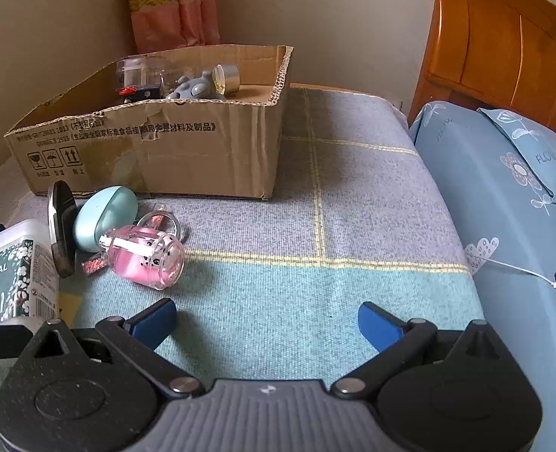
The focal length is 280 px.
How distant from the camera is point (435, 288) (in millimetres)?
162

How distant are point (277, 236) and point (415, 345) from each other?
0.13 metres

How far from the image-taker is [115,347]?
0.07 meters

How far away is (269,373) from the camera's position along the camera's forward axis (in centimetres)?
12.5

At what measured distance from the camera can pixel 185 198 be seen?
20.5 cm

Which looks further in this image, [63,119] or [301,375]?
[63,119]

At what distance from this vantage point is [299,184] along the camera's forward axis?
22.4cm

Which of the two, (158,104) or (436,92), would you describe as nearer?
(158,104)

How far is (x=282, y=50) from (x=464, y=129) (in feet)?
1.89

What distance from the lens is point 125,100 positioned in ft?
0.85

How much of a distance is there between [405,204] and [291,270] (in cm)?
11.8

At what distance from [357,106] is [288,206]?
231mm

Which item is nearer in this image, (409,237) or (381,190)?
(409,237)

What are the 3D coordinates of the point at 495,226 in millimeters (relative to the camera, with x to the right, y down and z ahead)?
(424, -3, 425)

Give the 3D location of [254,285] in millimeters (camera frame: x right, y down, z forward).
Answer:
(-13, 34, 160)

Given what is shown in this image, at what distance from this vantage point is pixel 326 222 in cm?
19.8

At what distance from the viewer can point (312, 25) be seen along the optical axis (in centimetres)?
79.0
